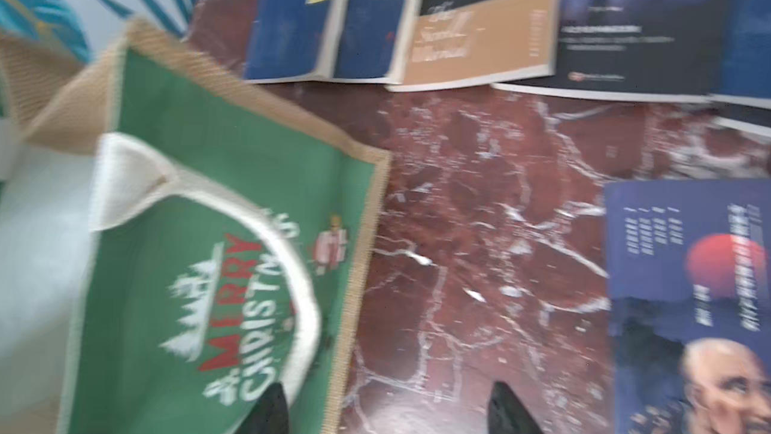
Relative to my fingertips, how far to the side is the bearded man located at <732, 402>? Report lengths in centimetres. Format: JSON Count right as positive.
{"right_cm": 20.3}
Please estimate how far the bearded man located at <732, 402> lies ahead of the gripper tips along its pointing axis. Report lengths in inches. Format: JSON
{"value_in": 3.7}
